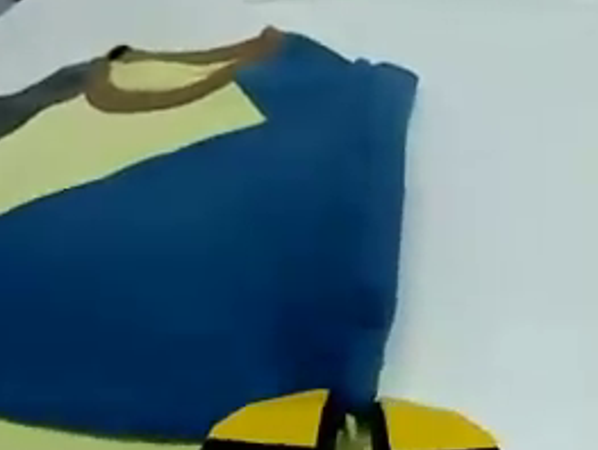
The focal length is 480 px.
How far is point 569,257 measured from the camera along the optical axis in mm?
141

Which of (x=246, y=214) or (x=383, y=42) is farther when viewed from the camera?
(x=383, y=42)

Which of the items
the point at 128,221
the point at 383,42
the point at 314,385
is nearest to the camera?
the point at 314,385

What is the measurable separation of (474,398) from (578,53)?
0.194 metres

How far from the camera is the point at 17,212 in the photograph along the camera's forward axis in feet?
0.692

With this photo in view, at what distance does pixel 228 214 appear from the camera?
172 millimetres

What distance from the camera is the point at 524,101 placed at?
196 millimetres

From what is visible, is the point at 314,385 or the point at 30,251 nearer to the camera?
the point at 314,385

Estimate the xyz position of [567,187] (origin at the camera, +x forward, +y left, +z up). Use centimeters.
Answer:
(15.9, -10.0, 1.2)

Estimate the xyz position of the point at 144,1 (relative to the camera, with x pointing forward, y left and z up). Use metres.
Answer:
(0.395, 0.148, 0.203)

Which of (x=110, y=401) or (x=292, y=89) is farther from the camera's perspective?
(x=292, y=89)

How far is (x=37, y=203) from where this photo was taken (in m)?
0.213

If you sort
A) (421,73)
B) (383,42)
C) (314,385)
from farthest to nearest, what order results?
1. (383,42)
2. (421,73)
3. (314,385)

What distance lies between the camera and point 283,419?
0.095 metres

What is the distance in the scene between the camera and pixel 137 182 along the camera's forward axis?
204mm

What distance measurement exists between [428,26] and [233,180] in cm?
15.9

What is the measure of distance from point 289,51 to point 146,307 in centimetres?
16.6

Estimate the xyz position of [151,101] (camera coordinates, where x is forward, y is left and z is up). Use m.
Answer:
(0.255, 0.084, 0.068)

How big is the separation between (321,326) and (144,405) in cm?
6.0

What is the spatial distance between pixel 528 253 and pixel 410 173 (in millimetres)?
56

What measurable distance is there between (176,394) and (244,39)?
229mm

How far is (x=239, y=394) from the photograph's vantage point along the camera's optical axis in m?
0.130

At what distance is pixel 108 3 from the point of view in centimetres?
42.6
